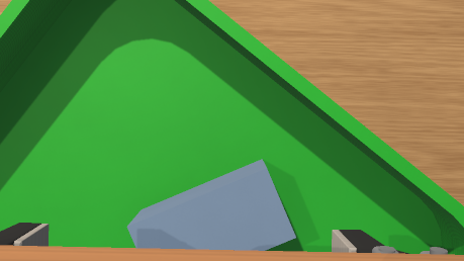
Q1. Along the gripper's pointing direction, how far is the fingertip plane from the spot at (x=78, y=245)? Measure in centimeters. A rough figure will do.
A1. approximately 8 cm

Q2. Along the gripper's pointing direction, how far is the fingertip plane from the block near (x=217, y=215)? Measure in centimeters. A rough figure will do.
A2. approximately 5 cm

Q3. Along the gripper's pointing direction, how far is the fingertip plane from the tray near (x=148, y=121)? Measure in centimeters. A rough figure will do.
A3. approximately 8 cm

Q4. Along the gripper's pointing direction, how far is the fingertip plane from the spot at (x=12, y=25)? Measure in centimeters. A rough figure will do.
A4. approximately 5 cm

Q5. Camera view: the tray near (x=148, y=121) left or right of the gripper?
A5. left

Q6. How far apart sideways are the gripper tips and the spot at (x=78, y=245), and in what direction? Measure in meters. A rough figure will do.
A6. left 0.07 m

